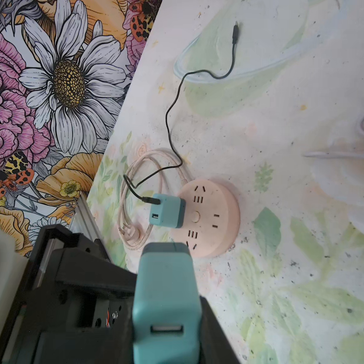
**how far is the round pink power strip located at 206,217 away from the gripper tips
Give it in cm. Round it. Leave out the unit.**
18

